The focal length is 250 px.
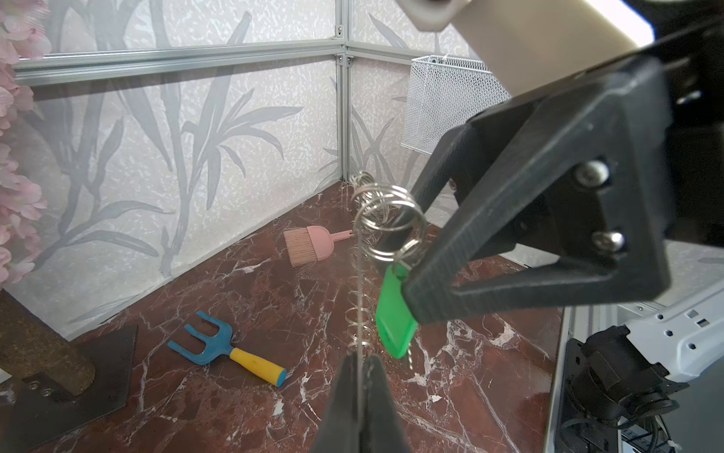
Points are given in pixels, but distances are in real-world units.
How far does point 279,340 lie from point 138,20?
21.76 inches

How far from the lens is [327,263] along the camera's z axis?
61.5 centimetres

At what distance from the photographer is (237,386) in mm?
410

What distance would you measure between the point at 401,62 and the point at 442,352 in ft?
2.098

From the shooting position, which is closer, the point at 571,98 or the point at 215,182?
the point at 571,98

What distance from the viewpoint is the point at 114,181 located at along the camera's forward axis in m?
0.458

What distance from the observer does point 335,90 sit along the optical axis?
79.8 centimetres

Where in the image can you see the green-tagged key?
(395, 313)

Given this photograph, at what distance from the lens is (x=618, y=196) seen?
0.073 metres

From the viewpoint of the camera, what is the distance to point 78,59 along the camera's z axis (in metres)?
0.350

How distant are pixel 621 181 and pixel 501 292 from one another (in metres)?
0.044

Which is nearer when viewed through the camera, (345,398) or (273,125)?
(345,398)

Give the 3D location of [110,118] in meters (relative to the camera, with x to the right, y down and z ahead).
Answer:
(-0.419, -0.168, 0.424)

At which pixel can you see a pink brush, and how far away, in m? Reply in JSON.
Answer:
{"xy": [310, 245], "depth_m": 0.649}

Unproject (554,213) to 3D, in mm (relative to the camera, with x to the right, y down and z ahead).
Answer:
(69, -4, 90)

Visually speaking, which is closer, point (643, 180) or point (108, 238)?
point (643, 180)

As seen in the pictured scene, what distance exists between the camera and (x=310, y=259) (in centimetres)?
61.5

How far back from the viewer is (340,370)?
0.084 metres

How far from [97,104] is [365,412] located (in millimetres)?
588
